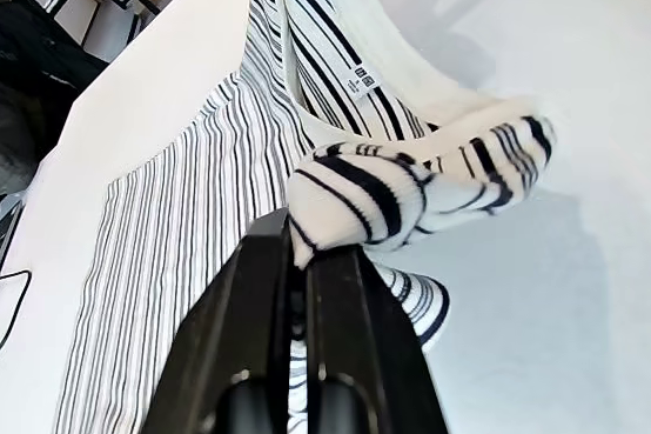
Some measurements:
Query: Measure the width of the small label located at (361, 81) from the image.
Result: ~0.015 metres.
